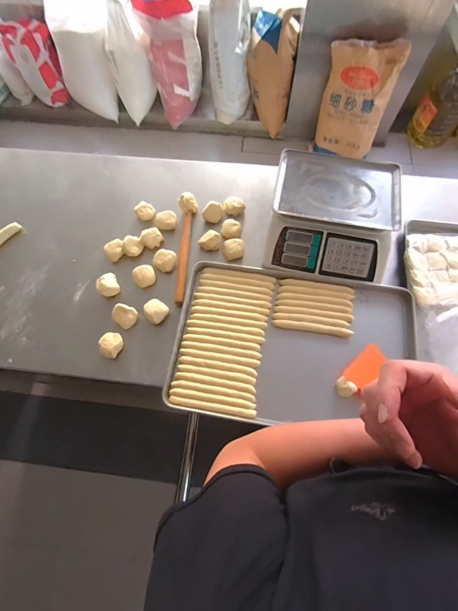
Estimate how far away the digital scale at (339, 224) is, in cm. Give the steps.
Edges: (272, 207), (401, 227)
Actual size: about 37.5 cm
Apparent size = sqrt((401 - 272)^2 + (227 - 207)^2) = 131 px
Focal length: about 290 px
Depth = focal length * actual size / apparent size = 290 * 37.5 / 131 = 83.0 cm
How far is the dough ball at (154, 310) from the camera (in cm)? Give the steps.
Edges: (147, 301), (164, 320)
Actual size: about 6.7 cm
Apparent size = sqrt((164 - 147)^2 + (320 - 301)^2) = 25 px
Depth = focal length * actual size / apparent size = 290 * 6.7 / 25 = 77.7 cm
